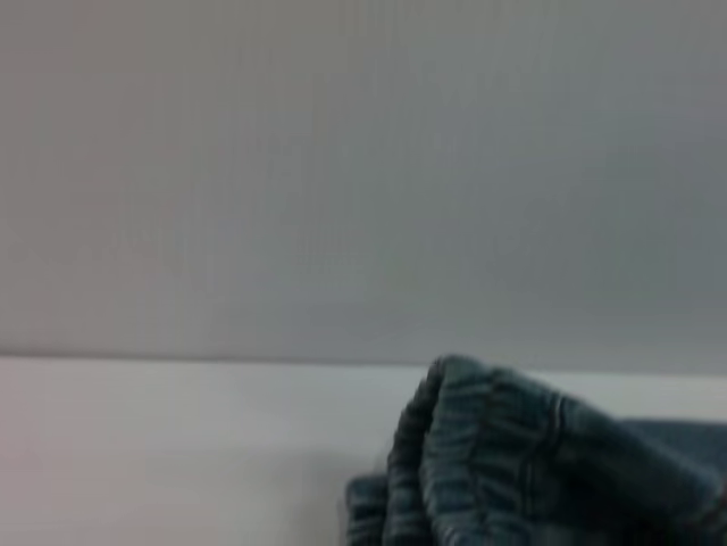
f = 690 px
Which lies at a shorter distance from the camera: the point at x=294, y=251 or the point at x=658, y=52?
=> The point at x=658, y=52.
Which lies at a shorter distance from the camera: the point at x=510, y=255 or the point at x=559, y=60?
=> The point at x=559, y=60.
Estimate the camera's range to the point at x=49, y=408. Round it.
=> About 0.30 m.
